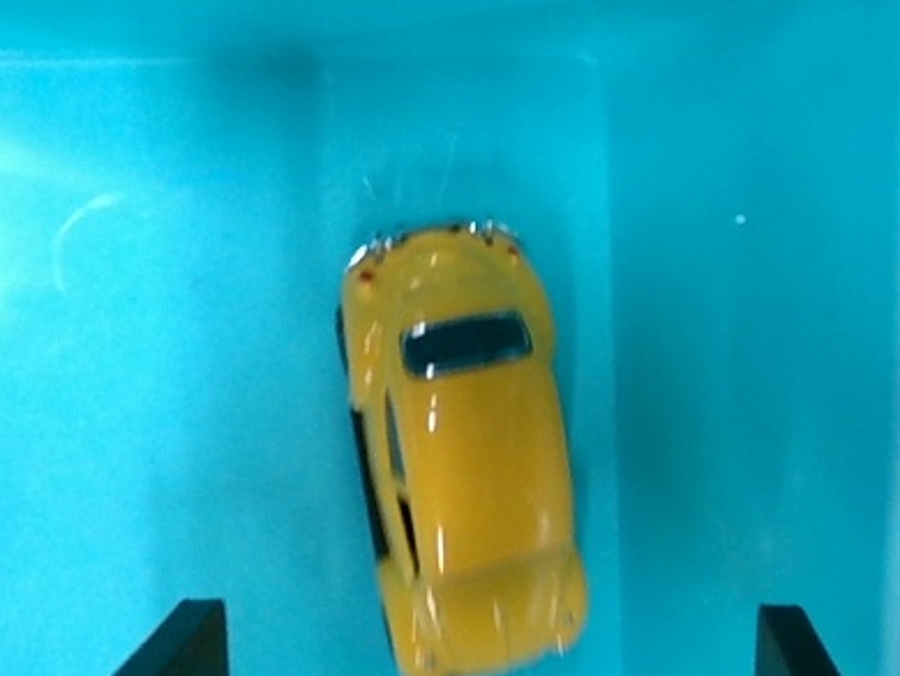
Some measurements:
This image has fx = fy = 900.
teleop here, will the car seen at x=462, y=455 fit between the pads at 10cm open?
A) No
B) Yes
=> B)
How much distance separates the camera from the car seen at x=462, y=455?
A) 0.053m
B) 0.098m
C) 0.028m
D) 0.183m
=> D)
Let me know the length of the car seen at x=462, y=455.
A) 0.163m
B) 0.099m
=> B)
